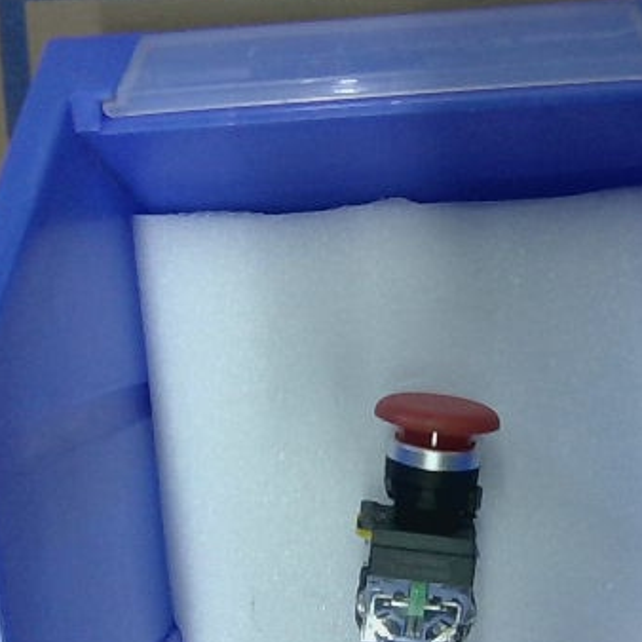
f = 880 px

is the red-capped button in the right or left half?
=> right
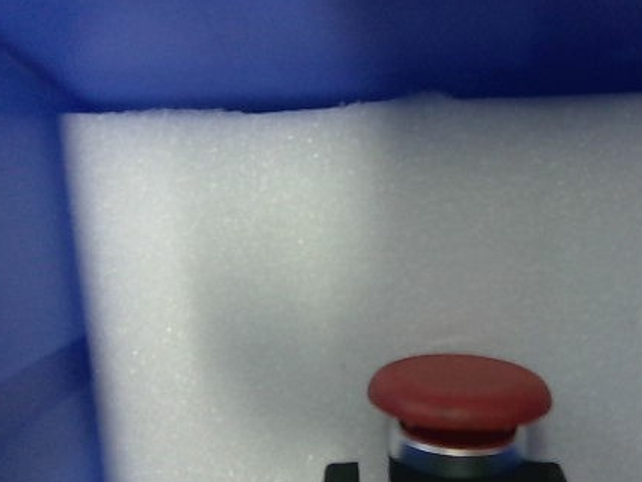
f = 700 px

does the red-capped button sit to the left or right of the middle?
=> right
